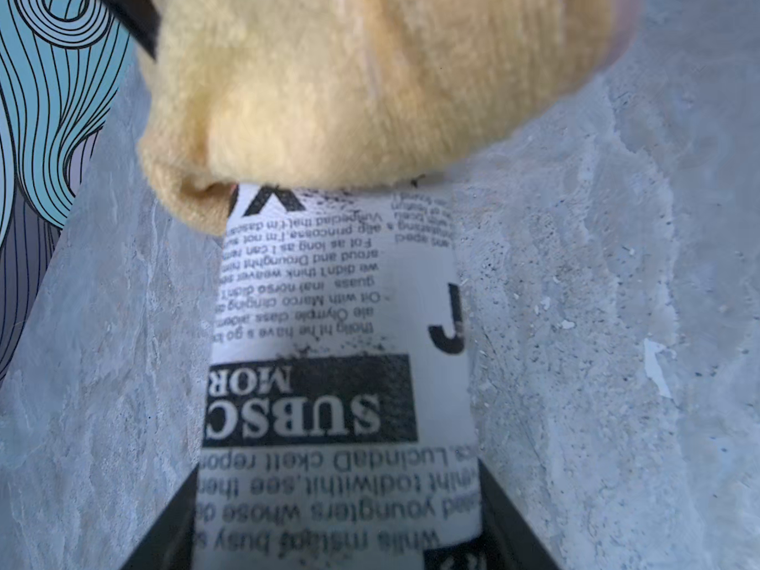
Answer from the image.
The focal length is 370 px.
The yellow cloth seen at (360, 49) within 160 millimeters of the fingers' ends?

Yes

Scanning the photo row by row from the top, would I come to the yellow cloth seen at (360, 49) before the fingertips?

Yes

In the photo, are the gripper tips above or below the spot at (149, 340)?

Below

